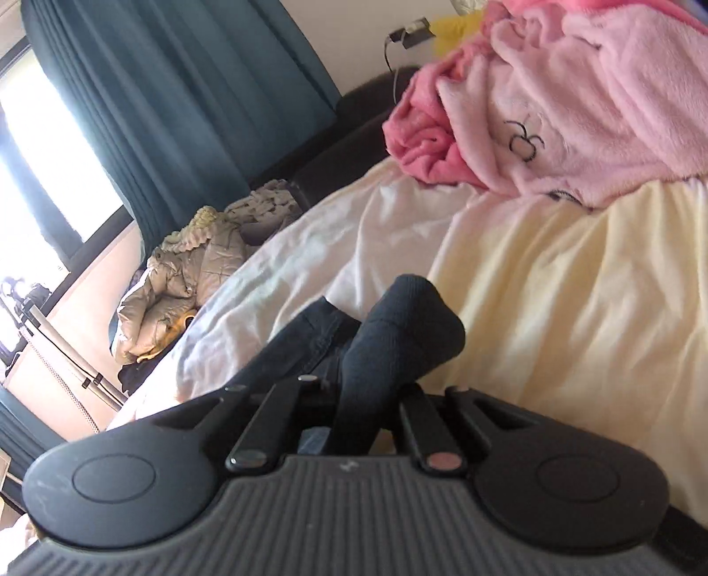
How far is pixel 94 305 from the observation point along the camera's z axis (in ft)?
3.987

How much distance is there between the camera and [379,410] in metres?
0.089

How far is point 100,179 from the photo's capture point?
3.983ft

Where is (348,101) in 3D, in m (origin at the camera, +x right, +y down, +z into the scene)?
(0.010, -0.887, 1.425)

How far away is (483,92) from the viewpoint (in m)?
0.309

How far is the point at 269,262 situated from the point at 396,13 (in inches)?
44.24

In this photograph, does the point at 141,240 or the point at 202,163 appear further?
the point at 202,163

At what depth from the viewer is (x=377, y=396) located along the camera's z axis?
0.091 meters

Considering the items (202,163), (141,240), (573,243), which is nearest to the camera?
(573,243)

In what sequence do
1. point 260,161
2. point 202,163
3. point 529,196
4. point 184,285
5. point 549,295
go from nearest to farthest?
point 549,295, point 529,196, point 184,285, point 202,163, point 260,161

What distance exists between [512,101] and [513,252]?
0.583 feet

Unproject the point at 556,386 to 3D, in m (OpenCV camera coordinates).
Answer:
(0.119, 0.057, 0.153)

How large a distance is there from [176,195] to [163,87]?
1.690 ft

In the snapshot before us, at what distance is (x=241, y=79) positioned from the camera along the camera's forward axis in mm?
1287

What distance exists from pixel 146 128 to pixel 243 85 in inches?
19.63

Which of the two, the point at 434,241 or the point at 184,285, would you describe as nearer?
the point at 434,241

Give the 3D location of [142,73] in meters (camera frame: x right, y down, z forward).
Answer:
(-0.904, -0.937, 1.028)

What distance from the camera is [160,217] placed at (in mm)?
1218

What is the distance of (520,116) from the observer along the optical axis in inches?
11.04

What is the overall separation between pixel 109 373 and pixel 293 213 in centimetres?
115.5

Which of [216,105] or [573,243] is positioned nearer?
[573,243]

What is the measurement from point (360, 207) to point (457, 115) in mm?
169

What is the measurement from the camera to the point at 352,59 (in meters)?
1.284
